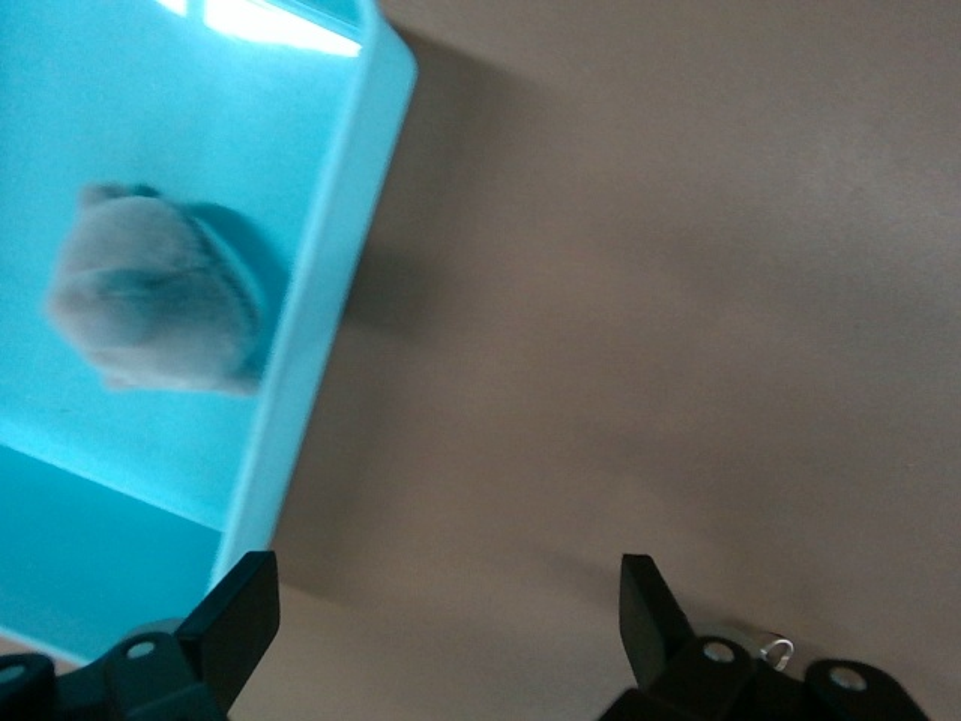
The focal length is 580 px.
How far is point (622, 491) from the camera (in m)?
0.33
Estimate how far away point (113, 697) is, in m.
0.10
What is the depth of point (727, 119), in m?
0.25
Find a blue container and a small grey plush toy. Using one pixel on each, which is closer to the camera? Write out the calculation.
Blue container: at (251, 108), depth ≈ 27.1 cm
Small grey plush toy: at (152, 301), depth ≈ 23.4 cm
Compare the depths: 23.4 < 27.1
Closer: small grey plush toy
